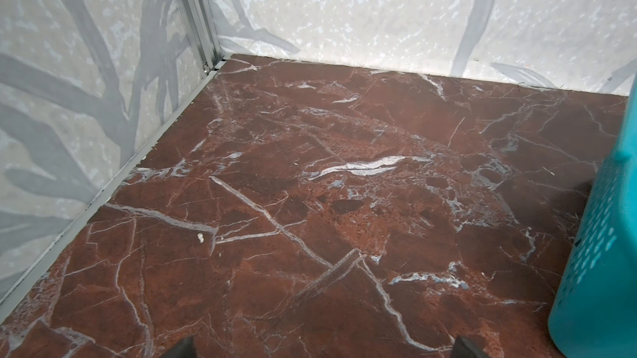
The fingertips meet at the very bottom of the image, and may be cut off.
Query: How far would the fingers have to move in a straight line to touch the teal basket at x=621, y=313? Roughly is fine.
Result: 13 cm.
